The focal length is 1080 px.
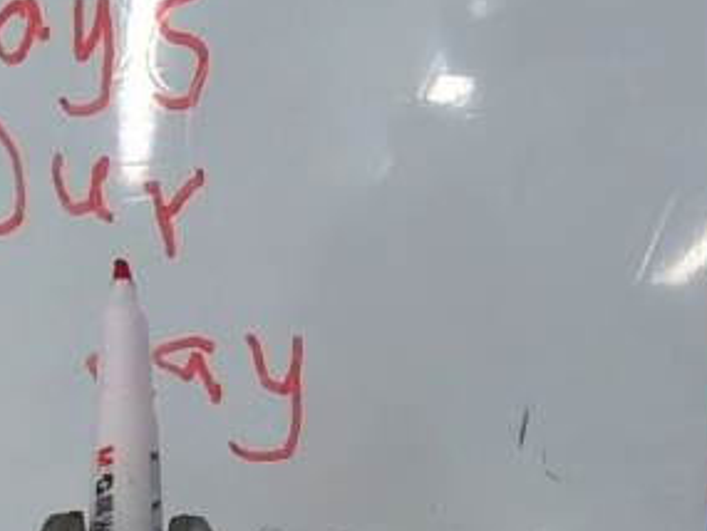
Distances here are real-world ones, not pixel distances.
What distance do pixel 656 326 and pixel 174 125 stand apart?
13.4 centimetres

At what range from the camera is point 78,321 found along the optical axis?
12.03 inches

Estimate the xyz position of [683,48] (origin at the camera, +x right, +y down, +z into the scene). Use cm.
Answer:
(7.4, -4.9, 26.9)

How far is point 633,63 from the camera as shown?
272mm

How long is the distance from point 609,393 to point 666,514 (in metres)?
0.037

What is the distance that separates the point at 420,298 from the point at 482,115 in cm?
4.9

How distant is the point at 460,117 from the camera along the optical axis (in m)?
0.281

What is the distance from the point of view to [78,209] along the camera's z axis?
299mm

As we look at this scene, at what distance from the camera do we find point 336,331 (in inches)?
11.67

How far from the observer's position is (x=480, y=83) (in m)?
0.278

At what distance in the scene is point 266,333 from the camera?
0.299 meters

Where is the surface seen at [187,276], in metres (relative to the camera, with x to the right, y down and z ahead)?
(-0.047, 0.003, 0.299)

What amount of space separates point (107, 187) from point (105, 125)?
1.7 centimetres

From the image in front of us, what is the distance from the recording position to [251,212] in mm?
293

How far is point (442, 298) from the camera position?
0.291 meters

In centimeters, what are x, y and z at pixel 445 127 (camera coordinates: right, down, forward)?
(2.1, -3.4, 28.2)

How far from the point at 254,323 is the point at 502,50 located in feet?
0.310

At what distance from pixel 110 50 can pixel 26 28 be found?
0.082 feet
